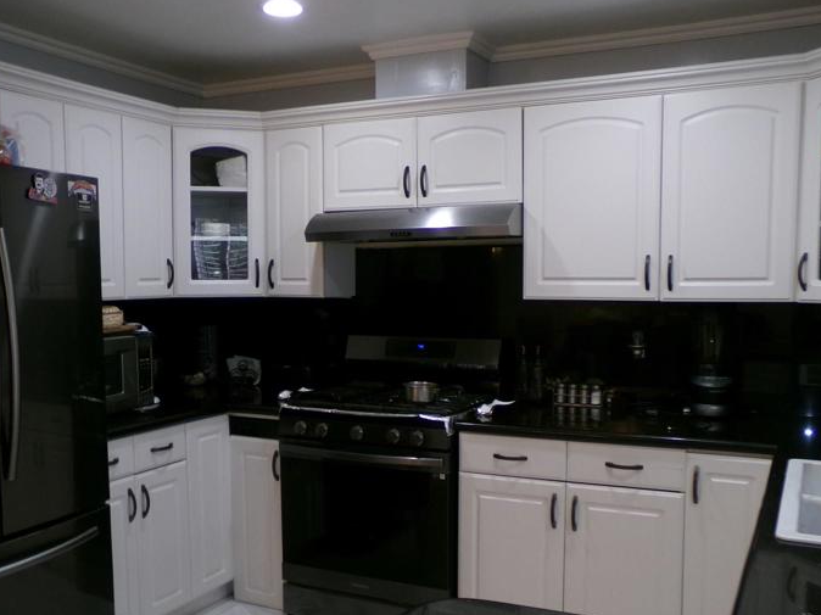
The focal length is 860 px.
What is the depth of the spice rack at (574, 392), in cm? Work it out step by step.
Endpoints: (551, 392), (605, 396)
Real size ≈ 23.0 cm
Size in pixels = √((605 − 551)² + (396 − 392)²) = 54 px
Depth = focal length × real size ÷ size in pixels = 860 × 23.0 ÷ 54 = 366.3 cm
